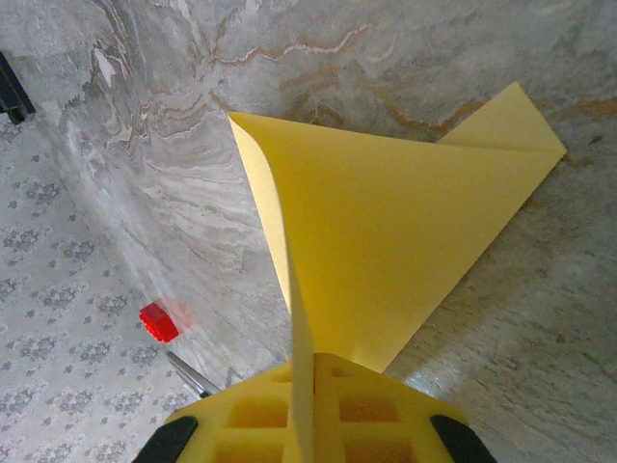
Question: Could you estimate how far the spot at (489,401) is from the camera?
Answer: 10.1 cm or so.

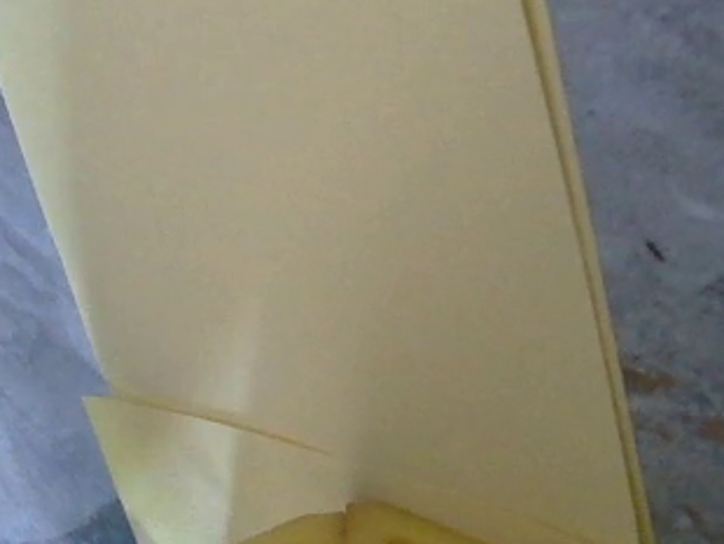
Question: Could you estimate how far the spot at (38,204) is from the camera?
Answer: 14.7 cm or so.

